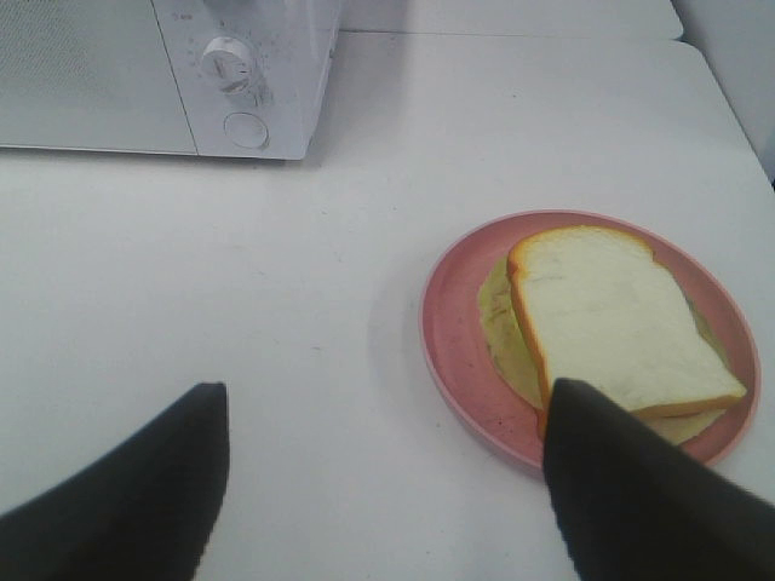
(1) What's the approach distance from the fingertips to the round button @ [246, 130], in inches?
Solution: about 15.9 inches
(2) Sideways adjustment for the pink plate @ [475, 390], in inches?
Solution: right: 2.4 inches
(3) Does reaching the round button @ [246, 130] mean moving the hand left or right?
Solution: left
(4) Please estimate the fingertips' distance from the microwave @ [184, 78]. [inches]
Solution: about 16.3 inches
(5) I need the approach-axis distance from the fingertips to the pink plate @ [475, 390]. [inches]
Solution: about 9.2 inches
